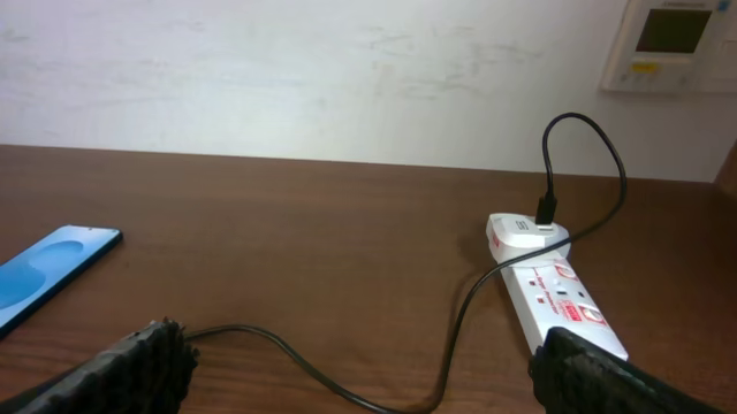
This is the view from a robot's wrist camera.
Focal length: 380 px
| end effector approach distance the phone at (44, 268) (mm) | 224 |
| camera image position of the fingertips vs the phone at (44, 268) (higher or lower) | lower |
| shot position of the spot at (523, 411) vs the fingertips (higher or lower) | lower |
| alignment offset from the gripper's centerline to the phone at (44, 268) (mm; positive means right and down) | (-310, 131) |
